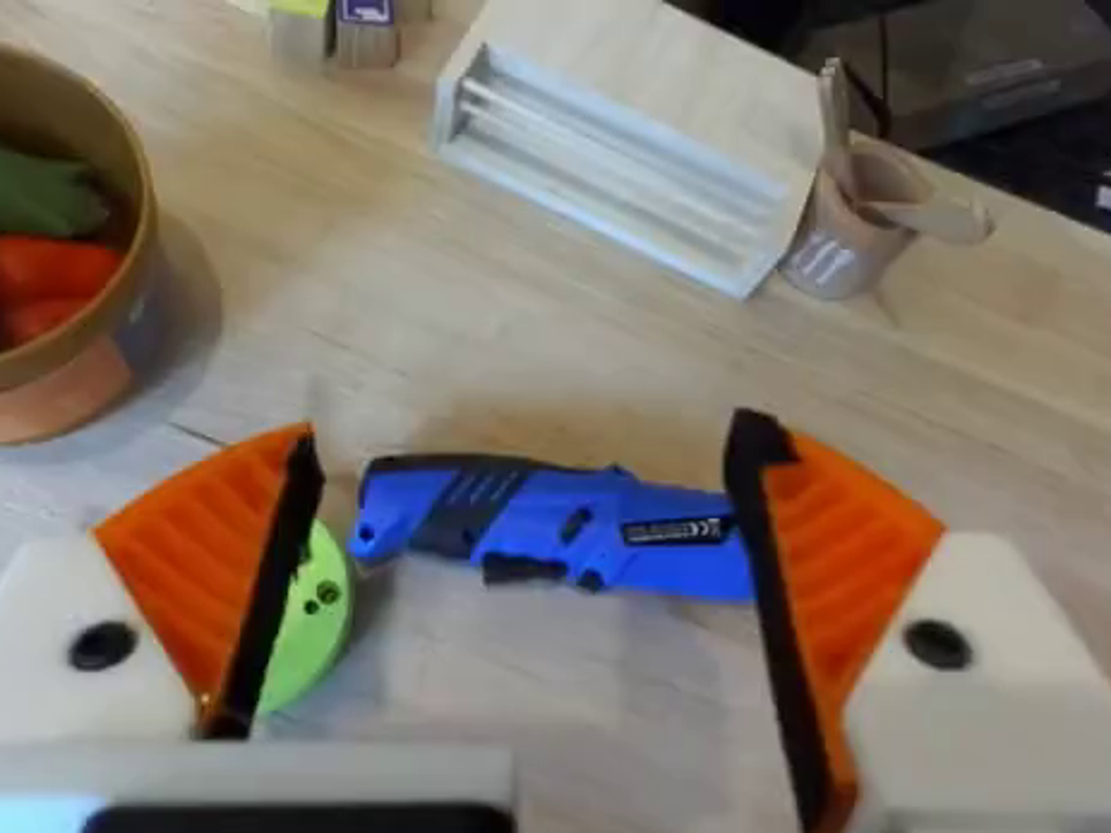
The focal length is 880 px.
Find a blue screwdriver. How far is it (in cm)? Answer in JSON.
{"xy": [550, 522], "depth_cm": 35.9}
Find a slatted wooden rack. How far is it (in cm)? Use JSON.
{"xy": [644, 147], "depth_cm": 44.5}
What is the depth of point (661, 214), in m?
0.464
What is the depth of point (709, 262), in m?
0.465
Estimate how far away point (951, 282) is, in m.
0.502
